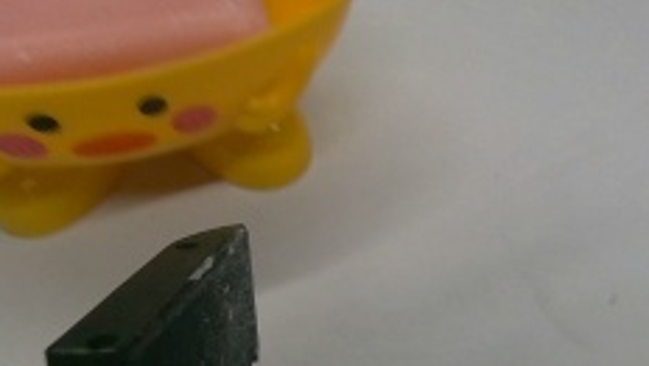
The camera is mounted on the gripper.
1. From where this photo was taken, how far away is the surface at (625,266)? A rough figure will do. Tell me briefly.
Roughly 155 mm from the viewpoint.
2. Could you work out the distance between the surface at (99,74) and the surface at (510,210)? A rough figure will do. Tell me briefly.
I'd say 109 mm.
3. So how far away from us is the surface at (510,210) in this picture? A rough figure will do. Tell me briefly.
It's 170 mm away.
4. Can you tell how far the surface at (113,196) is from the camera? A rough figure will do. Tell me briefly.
Its depth is about 184 mm.
